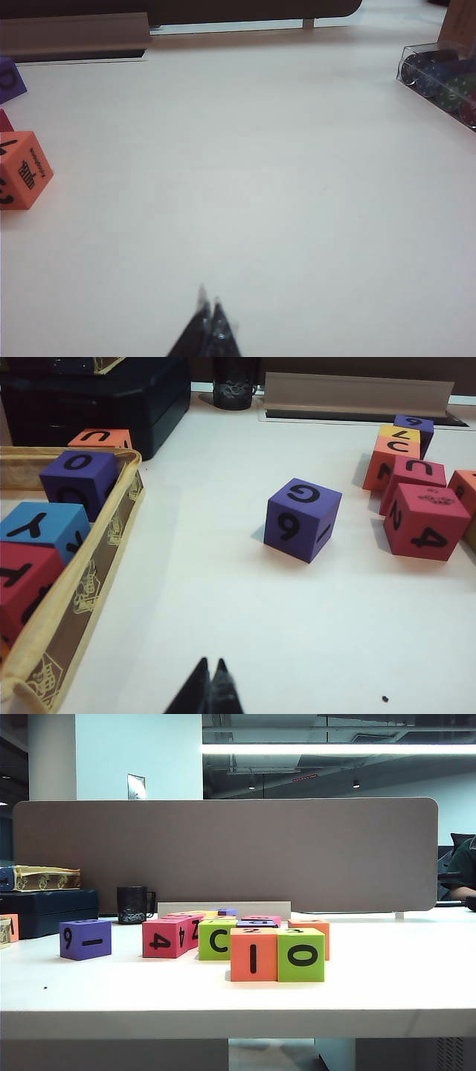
the orange cube at x=23, y=170 horizontal side vs hand	left
remaining end effector advance to the orange cube at x=23, y=170 (cm)	18.9
